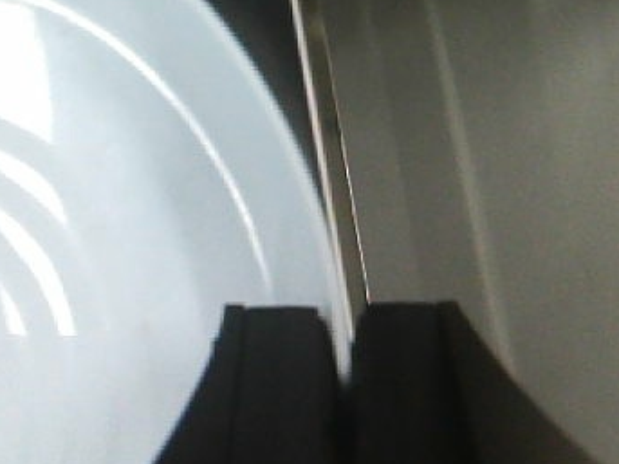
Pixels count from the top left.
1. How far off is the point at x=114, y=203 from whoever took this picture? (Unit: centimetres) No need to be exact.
It's about 16 centimetres away.
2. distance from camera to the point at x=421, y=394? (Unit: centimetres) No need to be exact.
10 centimetres.
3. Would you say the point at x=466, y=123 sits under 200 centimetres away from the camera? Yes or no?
Yes
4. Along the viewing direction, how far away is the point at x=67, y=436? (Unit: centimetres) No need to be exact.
The point at x=67, y=436 sits about 16 centimetres away.
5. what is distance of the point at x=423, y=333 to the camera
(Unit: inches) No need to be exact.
It's roughly 4 inches from the lens.
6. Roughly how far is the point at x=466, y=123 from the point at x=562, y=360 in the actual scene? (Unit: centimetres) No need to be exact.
I'd say 26 centimetres.
